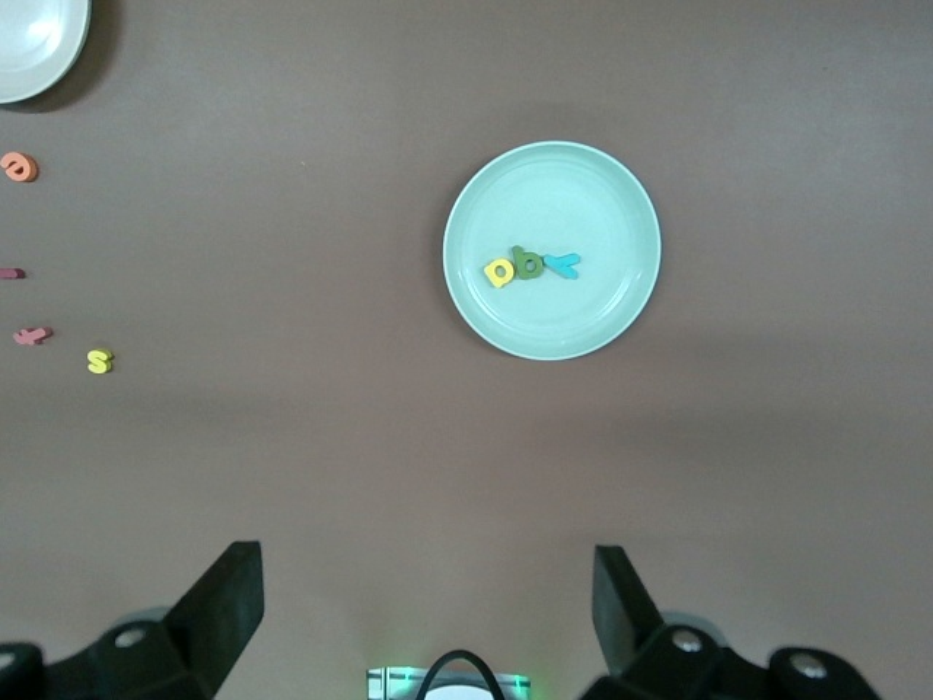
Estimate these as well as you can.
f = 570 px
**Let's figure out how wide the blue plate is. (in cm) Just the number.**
19.7

